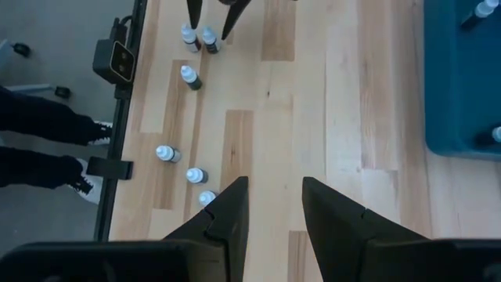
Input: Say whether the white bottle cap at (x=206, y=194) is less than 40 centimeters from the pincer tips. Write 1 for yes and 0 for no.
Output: 1
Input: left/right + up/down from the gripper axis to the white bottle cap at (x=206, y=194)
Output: 6.3 centimeters to the left, then 10.3 centimeters down
